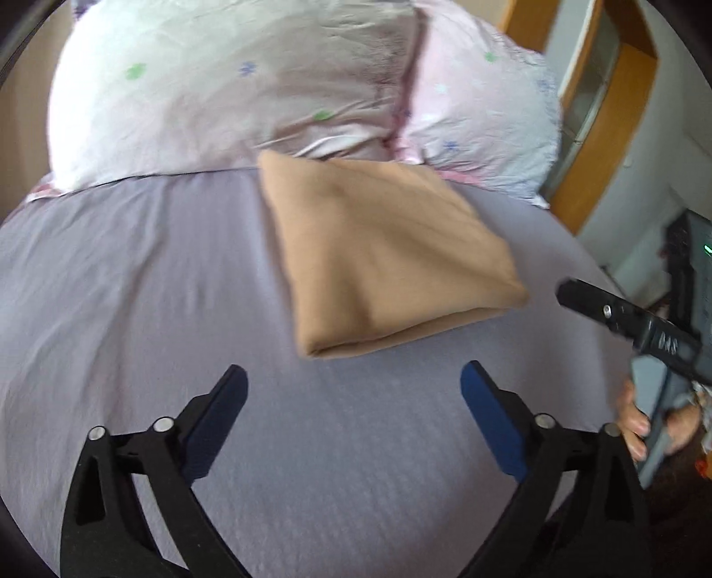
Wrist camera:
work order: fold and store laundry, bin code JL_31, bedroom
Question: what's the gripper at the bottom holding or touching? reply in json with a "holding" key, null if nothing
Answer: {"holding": null}

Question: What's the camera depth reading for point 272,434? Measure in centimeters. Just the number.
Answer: 11.8

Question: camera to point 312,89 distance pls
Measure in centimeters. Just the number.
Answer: 26.5

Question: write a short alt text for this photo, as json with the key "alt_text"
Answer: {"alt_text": "a folded tan cloth item on a bed with pillows behind it and open gripper jaws in front"}

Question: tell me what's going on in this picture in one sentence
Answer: a folded tan piece of fabric lies on a greyish-purple bed sheet near some patterned pillows, with an open gripper in front and a hand holding another black device on the right.

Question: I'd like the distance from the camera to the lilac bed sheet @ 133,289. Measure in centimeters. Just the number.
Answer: 14.8

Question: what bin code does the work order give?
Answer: JL_31

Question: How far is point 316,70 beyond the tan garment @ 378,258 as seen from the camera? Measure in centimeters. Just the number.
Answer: 8.6

